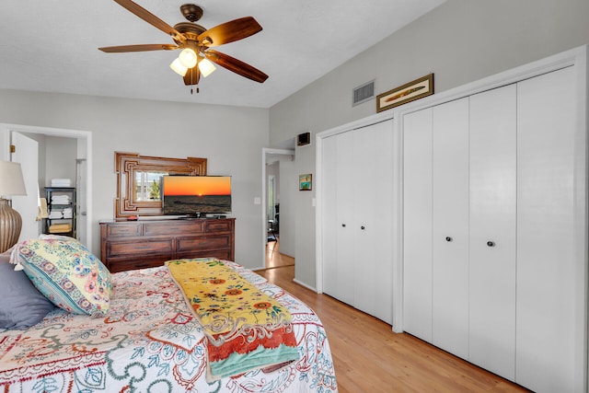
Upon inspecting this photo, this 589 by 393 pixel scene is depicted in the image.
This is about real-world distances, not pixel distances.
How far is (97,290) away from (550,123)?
2722mm

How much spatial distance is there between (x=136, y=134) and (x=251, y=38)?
8.37 feet

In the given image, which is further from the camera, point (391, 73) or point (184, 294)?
point (391, 73)

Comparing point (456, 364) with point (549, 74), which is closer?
point (549, 74)

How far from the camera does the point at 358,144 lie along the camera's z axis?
3.35 meters

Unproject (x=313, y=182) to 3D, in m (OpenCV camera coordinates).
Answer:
(0.25, -0.18, 4.05)

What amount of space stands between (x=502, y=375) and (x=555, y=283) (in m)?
0.75

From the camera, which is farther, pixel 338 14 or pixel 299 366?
pixel 338 14

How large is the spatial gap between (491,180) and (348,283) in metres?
1.93

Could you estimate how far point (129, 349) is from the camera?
1.26m

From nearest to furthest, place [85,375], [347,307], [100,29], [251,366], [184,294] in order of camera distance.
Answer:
1. [85,375]
2. [251,366]
3. [184,294]
4. [100,29]
5. [347,307]

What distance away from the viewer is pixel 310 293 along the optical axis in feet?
13.0

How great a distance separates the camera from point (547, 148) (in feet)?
6.07

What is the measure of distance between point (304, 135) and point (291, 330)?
303cm

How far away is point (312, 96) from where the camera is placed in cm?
406

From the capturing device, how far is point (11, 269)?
5.05 ft

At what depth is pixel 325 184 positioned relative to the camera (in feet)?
12.8

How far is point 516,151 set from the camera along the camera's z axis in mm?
1993

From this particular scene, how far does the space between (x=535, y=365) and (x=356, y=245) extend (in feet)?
5.85

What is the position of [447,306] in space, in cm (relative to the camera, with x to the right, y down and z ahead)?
(119, 85, 242)

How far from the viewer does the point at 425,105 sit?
2.56 m

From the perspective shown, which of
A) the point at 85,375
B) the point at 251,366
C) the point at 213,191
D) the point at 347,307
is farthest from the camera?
the point at 213,191

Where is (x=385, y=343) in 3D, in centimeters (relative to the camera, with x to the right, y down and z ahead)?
(75, 123, 259)
